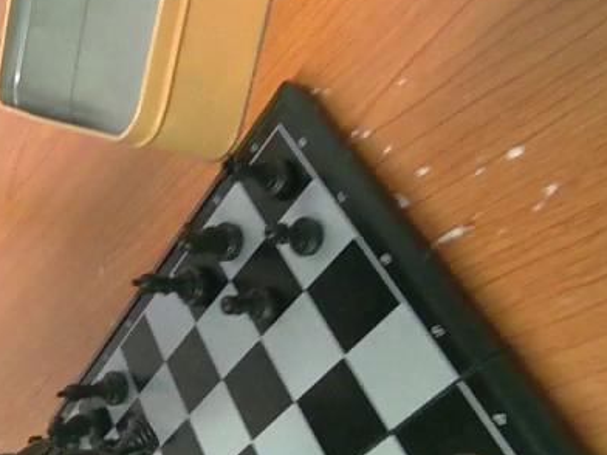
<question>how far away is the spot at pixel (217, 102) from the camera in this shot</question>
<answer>28.6cm</answer>
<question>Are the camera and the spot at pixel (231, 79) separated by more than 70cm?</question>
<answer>Nope</answer>
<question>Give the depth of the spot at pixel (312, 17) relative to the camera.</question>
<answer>27.6cm</answer>
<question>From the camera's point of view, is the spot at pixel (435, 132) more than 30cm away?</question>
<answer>Nope</answer>
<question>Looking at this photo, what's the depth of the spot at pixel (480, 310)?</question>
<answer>20.6cm</answer>
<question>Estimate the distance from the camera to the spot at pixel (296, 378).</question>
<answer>23.9cm</answer>
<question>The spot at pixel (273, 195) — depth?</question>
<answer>25.2cm</answer>
